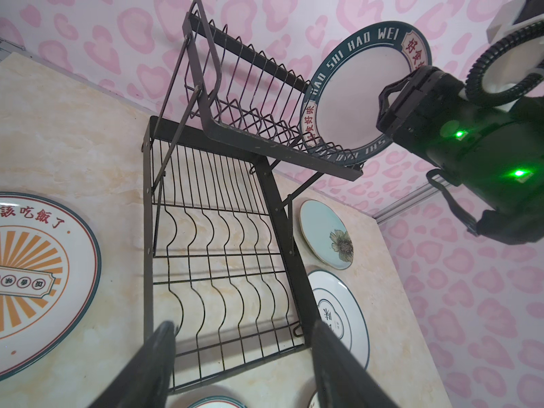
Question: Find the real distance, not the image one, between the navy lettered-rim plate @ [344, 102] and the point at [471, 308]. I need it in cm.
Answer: 71.5

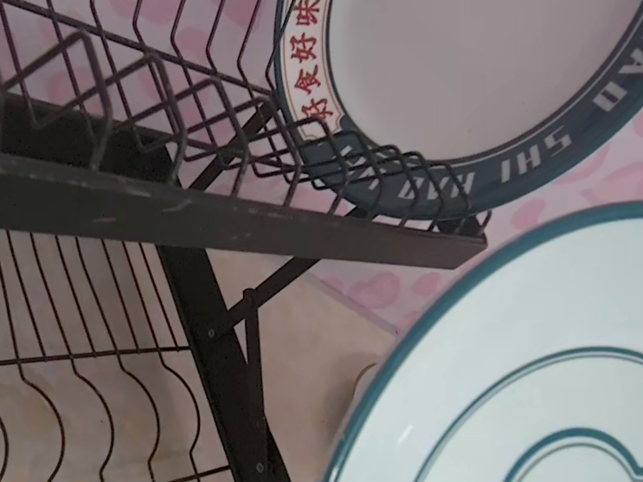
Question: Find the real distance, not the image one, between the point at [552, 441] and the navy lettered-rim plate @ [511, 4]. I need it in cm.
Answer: 18.1

